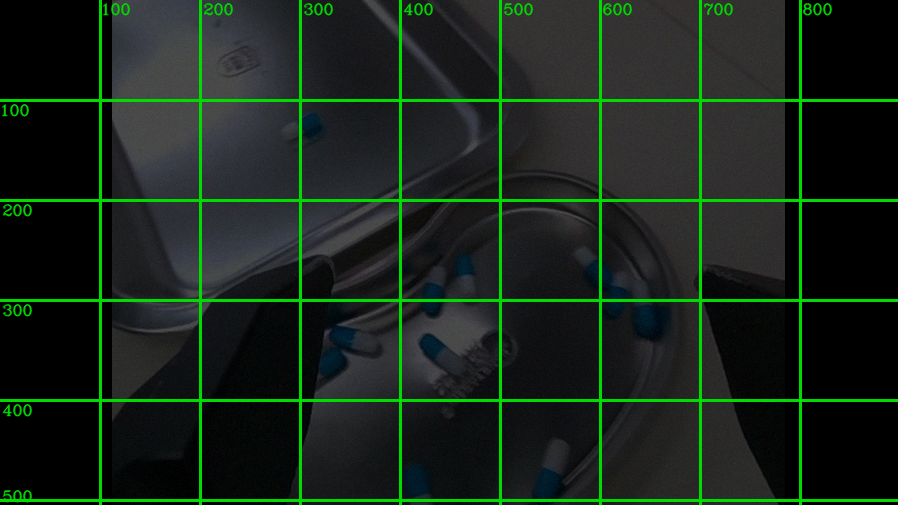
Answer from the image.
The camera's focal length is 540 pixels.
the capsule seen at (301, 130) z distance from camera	26.9 cm
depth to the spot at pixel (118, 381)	22.6 cm
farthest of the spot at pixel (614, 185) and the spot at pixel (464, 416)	the spot at pixel (614, 185)
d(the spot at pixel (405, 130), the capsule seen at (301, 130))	5.2 cm
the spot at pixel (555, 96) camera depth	27.0 cm
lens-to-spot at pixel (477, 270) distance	22.9 cm
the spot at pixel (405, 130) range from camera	26.8 cm
